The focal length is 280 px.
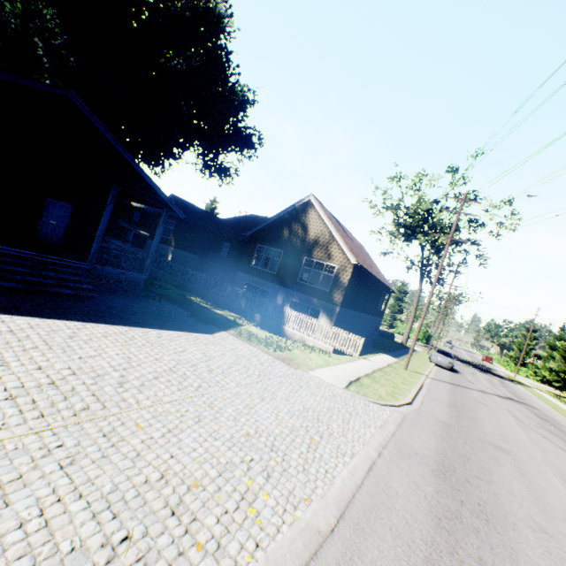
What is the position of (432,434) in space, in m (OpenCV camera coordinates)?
(4.61, 4.67, 8.71)

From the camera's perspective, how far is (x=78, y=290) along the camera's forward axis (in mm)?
11375

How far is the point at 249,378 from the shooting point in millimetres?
8328

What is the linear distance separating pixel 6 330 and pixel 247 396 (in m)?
5.61

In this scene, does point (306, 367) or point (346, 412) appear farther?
point (306, 367)

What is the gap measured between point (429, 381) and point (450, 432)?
8980 mm

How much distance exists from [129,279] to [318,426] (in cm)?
1115

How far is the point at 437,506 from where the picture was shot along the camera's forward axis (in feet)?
17.0

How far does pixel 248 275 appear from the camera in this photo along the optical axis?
82.8ft

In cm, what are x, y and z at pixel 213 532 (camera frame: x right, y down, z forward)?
(-79, 286, 324)

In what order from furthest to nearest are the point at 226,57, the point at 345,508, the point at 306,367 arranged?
1. the point at 226,57
2. the point at 306,367
3. the point at 345,508

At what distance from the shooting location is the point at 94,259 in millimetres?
11852

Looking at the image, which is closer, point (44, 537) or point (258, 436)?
point (44, 537)

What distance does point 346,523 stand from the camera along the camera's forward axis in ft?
13.4

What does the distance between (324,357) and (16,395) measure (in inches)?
466

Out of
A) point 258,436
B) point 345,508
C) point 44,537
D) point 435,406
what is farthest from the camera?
point 435,406

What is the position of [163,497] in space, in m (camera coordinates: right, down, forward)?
(-1.46, 2.61, 3.44)

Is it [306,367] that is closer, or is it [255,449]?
[255,449]

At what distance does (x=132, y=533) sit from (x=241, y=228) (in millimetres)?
33938

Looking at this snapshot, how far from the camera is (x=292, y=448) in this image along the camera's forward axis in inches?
211

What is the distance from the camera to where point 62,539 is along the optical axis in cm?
266

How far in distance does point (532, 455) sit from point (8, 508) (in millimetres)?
14213

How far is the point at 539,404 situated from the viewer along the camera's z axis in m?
24.4
